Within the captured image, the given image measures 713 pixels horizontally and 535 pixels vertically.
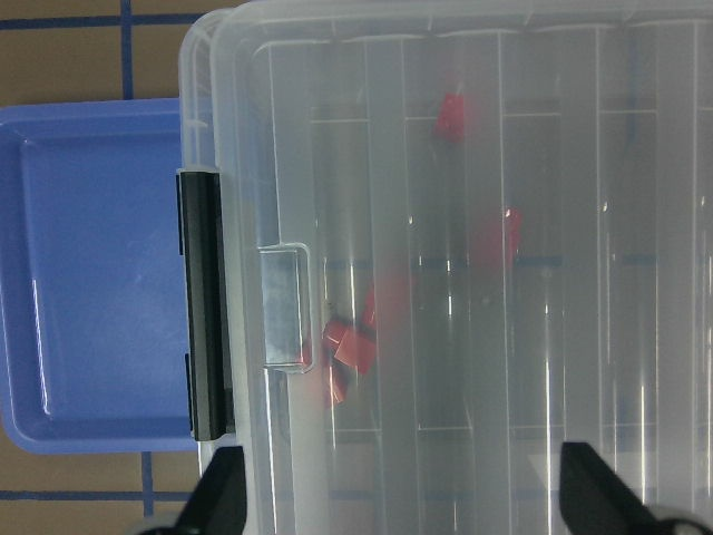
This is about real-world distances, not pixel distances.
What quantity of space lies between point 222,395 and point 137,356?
0.260 m

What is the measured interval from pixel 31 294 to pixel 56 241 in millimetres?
59

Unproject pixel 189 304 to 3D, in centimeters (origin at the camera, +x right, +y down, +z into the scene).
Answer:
(-9.7, 2.2, 29.1)

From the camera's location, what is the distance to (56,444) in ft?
1.654

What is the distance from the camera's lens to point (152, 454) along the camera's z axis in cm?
52.3

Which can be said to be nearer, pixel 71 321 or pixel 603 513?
pixel 603 513

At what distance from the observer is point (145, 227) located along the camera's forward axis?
0.505 meters

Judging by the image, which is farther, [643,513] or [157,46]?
[157,46]

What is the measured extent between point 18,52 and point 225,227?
0.375m

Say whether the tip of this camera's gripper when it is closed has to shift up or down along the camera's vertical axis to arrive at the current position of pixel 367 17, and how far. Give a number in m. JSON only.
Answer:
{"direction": "up", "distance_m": 0.195}

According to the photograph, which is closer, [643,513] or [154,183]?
[643,513]

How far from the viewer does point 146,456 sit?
523mm

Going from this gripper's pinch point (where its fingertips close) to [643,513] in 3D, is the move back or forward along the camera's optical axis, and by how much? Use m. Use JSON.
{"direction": "back", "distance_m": 0.050}

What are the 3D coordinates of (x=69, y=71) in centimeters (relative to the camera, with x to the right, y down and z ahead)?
(-28.2, -18.8, 49.5)

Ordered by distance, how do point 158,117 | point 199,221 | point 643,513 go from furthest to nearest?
point 158,117 > point 199,221 > point 643,513

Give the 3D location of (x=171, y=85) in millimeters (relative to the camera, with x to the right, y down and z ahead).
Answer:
(-183, -174, 494)

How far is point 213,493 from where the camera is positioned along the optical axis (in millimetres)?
119

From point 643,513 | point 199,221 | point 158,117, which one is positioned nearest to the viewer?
point 643,513

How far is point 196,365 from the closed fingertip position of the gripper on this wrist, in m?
0.170

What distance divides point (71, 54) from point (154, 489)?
0.440m

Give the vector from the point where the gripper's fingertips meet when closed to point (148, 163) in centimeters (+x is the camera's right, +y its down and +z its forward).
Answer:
(-21.8, -15.9, 34.0)

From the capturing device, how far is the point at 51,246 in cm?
50.9

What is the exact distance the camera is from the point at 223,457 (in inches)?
5.35

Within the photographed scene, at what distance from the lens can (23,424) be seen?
1.647 ft

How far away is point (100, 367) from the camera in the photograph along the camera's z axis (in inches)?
20.33

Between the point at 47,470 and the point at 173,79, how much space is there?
41.6 centimetres

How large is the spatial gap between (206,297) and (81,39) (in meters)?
0.361
